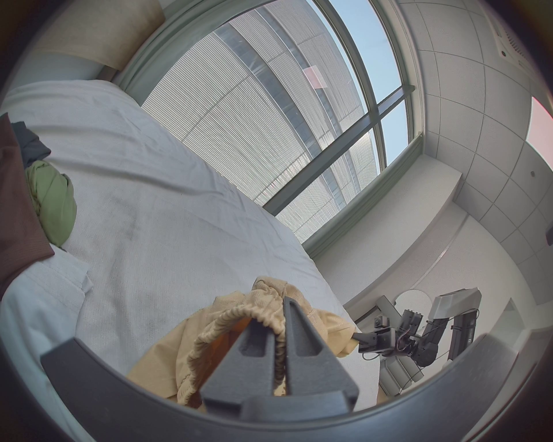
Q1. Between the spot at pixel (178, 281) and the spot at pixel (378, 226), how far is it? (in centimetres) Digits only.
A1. 227

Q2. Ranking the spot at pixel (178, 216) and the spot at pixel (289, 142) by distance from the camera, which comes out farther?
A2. spot at pixel (289, 142)

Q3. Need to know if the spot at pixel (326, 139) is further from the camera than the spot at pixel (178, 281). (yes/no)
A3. Yes.

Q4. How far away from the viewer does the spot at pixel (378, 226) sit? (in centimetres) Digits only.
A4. 183

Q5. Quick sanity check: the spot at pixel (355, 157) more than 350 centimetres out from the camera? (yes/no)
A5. No.

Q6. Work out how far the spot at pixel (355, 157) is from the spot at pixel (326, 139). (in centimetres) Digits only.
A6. 47

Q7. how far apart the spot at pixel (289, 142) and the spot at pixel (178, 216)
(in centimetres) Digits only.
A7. 119

